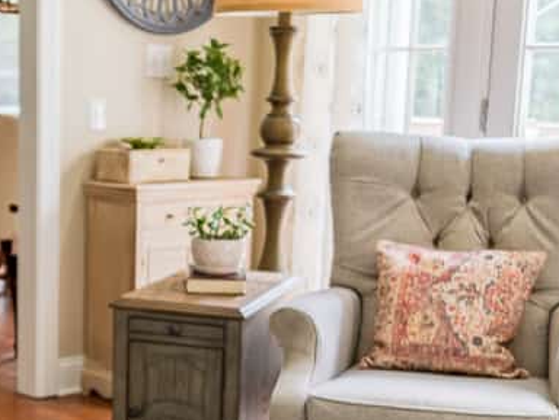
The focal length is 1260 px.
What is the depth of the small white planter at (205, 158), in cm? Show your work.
Edges: (207, 137), (207, 179)
True span ≈ 16.1 cm
Span in the image = 179 - 137 = 42 px
Depth = focal length * true span / span in the image = 1260 * 16.1 / 42 = 483.0 cm
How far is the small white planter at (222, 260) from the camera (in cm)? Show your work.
Edges: (190, 257), (248, 257)
True span ≈ 17.1 cm
Span in the image = 248 - 190 = 58 px
Depth = focal length * true span / span in the image = 1260 * 17.1 / 58 = 371.5 cm
